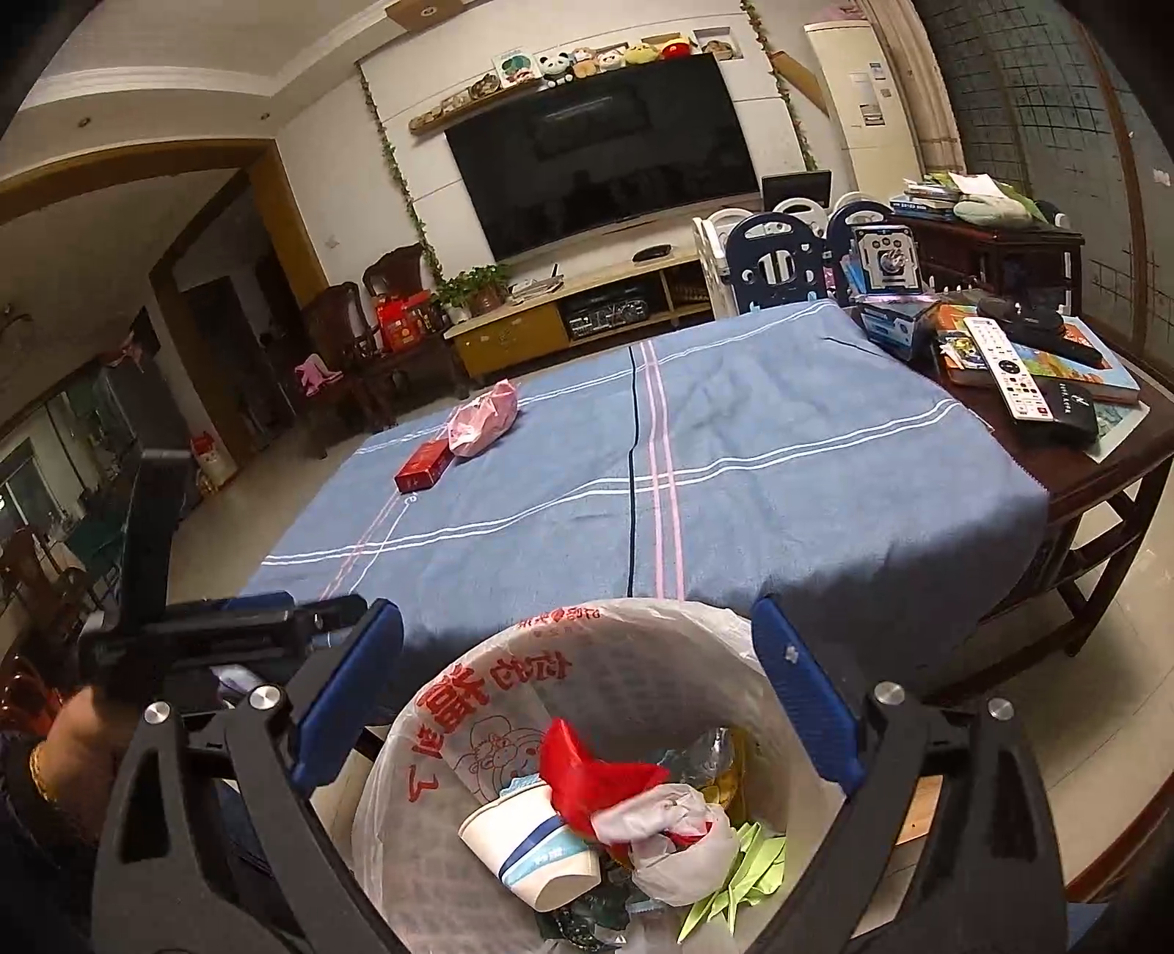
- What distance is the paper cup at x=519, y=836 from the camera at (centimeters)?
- 23.0 cm
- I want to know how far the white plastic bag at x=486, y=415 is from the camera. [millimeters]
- 581 mm
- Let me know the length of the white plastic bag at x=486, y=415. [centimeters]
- 11.0 cm
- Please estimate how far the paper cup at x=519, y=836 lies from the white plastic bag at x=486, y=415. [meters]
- 0.483 m
